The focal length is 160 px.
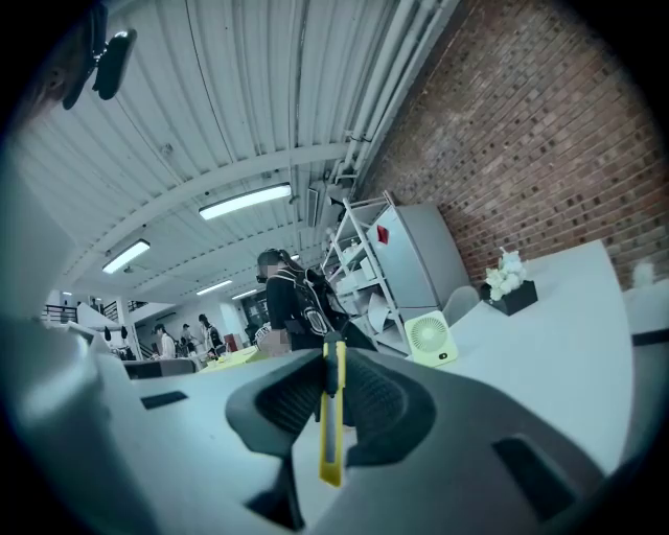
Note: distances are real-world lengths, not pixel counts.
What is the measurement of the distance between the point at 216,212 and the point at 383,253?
6.704 ft

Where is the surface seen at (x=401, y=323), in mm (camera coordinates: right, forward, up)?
(672, 1525, -549)

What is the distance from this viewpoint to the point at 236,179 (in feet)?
5.053

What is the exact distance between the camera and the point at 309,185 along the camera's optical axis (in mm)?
2503

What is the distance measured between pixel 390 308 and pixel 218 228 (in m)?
3.132

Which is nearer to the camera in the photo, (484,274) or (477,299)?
(477,299)

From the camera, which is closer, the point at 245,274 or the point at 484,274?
the point at 484,274

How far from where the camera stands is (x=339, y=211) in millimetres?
3131

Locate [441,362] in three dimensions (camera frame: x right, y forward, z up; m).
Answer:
(0.308, 0.378, -0.270)

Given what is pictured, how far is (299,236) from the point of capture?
4050mm

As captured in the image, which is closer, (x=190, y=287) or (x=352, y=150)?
(x=352, y=150)

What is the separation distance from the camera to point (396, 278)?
1.400 meters

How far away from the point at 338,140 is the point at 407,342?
2.633 metres

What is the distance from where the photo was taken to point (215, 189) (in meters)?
1.710

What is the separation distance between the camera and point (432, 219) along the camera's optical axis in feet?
4.058

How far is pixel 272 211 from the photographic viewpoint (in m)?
2.795

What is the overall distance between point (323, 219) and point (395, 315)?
2.453 m

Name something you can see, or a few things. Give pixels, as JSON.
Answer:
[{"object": "yellow utility knife", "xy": [330, 418]}]
